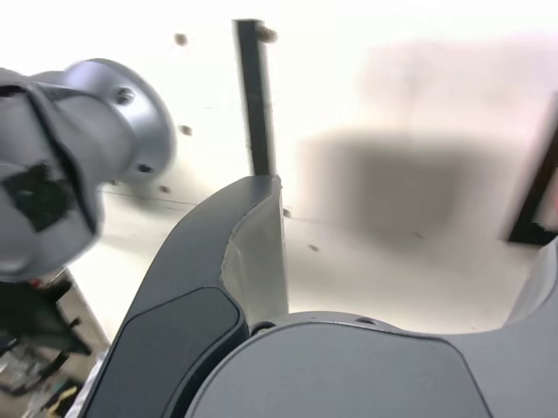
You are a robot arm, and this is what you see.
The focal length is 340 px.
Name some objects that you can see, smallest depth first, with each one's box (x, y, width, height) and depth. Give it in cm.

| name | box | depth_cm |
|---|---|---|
| black bar | [235, 20, 40, 155] | 22.3 |
| black bar | [508, 123, 50, 123] | 23.5 |

